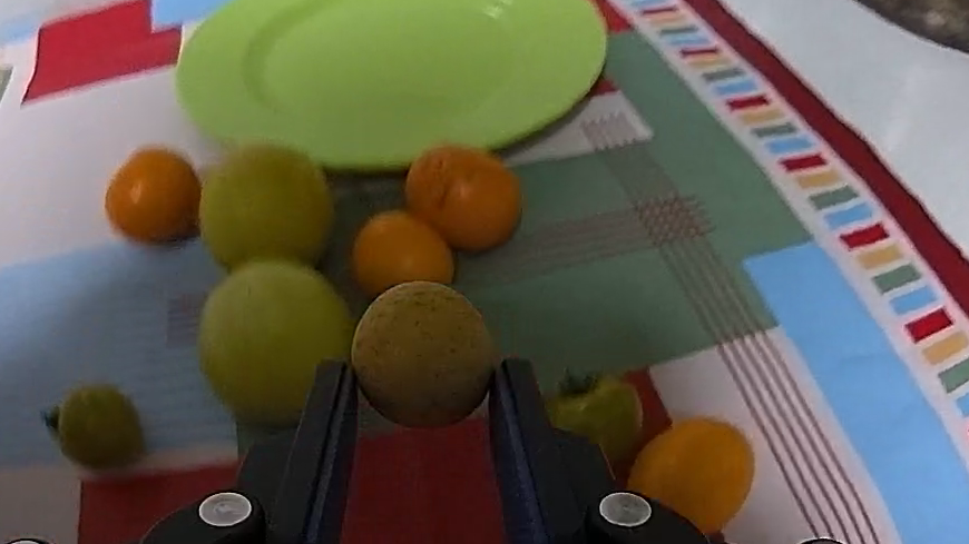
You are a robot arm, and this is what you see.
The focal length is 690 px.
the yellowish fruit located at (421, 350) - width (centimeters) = 2.6
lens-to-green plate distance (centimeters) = 35.5
